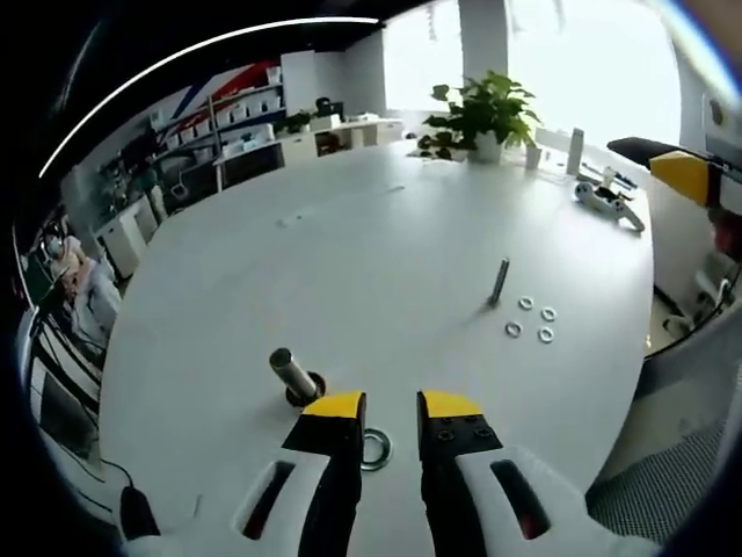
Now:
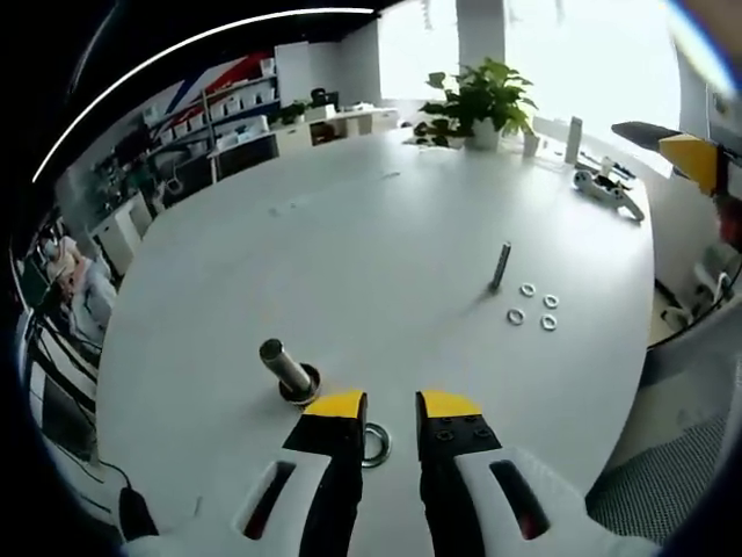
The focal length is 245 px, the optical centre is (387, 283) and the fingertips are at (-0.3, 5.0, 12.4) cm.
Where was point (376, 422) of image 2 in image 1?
[377, 428]
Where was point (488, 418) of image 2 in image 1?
[488, 419]
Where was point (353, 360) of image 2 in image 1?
[357, 369]
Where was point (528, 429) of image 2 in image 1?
[527, 435]
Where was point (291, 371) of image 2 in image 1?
[299, 379]
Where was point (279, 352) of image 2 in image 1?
[289, 360]
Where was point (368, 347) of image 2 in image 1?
[372, 357]
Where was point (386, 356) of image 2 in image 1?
[389, 366]
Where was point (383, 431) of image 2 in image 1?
[385, 436]
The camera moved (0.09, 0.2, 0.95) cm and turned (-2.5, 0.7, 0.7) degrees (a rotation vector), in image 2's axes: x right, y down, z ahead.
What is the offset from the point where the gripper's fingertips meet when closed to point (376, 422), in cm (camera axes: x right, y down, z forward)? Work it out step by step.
Match in image 1: (377, 428)
Lens distortion: too large to triangulate
Depth ≈ 16.0 cm
Right of the camera ≈ -0.8 cm
Down from the camera ≈ 10.3 cm
From the fingertips = (right, down, depth) - fingertips = (-0.8, 10.3, 16.0) - (-0.3, 5.0, 12.4) = (-0.5, 5.3, 3.6) cm
Between the fingers? no
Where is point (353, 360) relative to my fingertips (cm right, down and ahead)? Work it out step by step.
Match in image 1: (357, 369)
Lens distortion: small
Corrected for the turn = (357, 369) rotated by (2.5, -0.7, -0.7) degrees = (355, 358)
Parallax in x = 355 - 353 = 2 px, too small to triangulate
Depth ≈ 20.1 cm
Right of the camera ≈ -2.9 cm
Down from the camera ≈ 6.6 cm
From the fingertips = (right, down, depth) - fingertips = (-2.9, 6.6, 20.1) - (-0.3, 5.0, 12.4) = (-2.6, 1.6, 7.7) cm
Between the fingers? no
